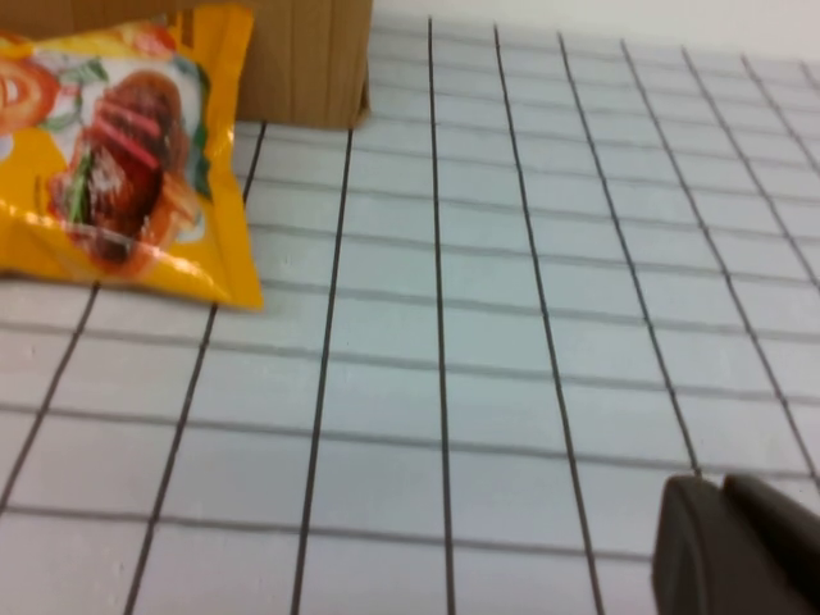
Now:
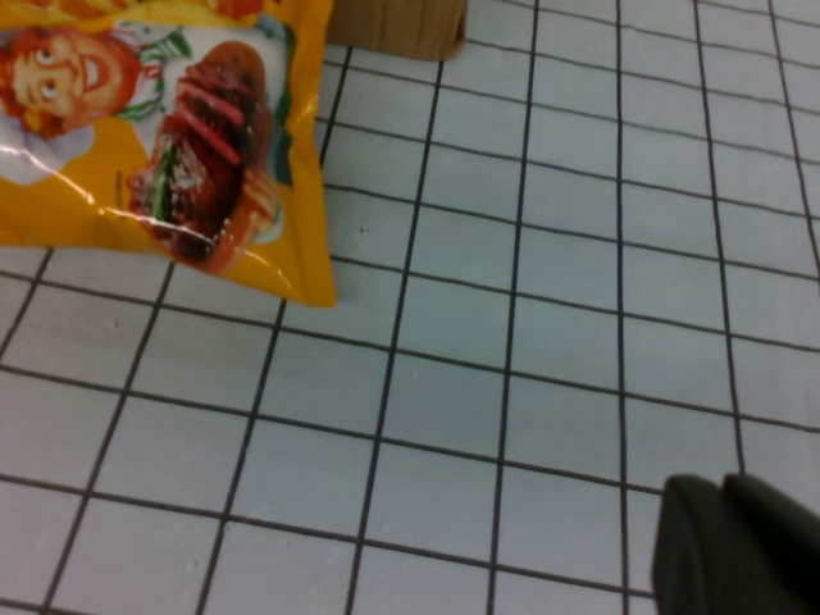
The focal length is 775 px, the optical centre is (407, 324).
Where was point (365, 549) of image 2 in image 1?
[310, 539]
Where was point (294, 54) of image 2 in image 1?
[208, 96]
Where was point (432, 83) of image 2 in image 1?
[343, 147]
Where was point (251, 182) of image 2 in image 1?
[170, 185]
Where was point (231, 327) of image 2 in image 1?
[155, 346]
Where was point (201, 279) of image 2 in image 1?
[125, 305]
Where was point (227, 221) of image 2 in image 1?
[147, 218]
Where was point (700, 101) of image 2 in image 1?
[588, 150]
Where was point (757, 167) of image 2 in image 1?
[650, 196]
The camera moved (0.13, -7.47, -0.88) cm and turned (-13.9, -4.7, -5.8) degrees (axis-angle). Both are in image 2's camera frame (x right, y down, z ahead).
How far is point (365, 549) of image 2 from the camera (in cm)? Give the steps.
Same point in image 1: (310, 539)
Lens distortion: small
With the camera's turn undone = (310, 539) rotated by (13.9, 4.7, 5.8) degrees = (365, 338)
Shift in y = 338 - 549 = -211 px
Pixels from centre = 338 - 324 = 14 px
Depth = (focal length * move down - pixels from centre * move ahead) / shift = (775 * (-7.47) - 14 * (-0.88)) / (-211) = (-5789.25 - (-12.32)) / (-211) = -5776.93 / (-211) = 27.4 cm
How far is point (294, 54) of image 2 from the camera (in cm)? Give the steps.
Same point in image 1: (208, 96)
Lens distortion: small
With the camera's turn undone = (208, 96) rotated by (13.9, 4.7, 5.8) degrees = (293, -141)
Shift in y = -141 - 54 = -195 px
Pixels from centre = -141 - 324 = -465 px
Depth = (focal length * move down - pixels from centre * move ahead) / shift = (775 * (-7.47) - (-465) * (-0.88)) / (-195) = (-5789.25 - 409.2) / (-195) = -6198.45 / (-195) = 31.8 cm
